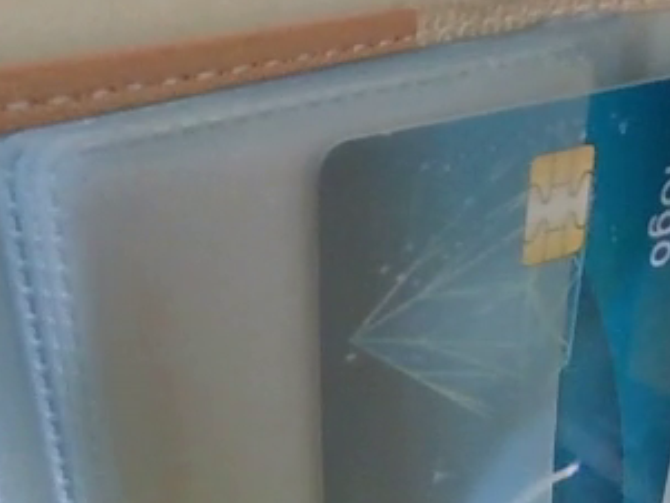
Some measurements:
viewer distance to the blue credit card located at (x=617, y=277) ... 3.9 inches
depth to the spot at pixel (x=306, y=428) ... 3.2 inches
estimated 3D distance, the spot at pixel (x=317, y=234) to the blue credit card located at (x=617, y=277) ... 1.6 inches
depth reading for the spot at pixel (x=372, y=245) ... 3.1 inches
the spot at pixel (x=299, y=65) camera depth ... 3.1 inches
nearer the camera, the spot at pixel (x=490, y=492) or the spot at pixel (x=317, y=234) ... the spot at pixel (x=317, y=234)
